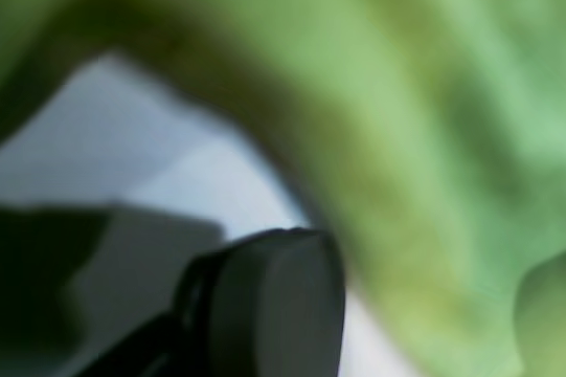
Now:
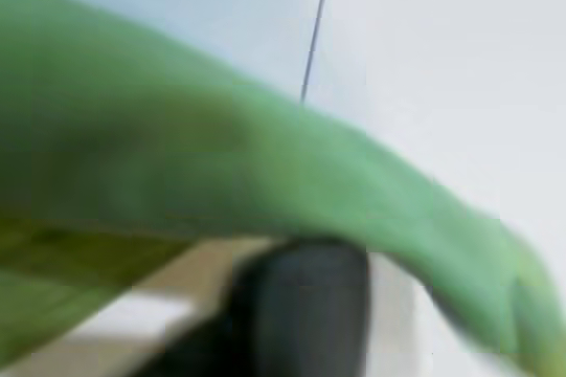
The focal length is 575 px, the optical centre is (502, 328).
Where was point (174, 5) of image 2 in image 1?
out of view
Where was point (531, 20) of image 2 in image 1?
out of view
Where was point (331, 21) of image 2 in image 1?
out of view
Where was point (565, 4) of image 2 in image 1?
out of view
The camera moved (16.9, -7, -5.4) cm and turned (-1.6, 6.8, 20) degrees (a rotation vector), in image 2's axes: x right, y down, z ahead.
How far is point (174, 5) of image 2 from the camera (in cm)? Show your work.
Same point in image 1: out of view, so can't triangulate
Estimated depth ≈ 20.9 cm
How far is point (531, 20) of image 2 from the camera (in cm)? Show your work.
Same point in image 1: out of view, so can't triangulate
Estimated depth ≈ 28.6 cm
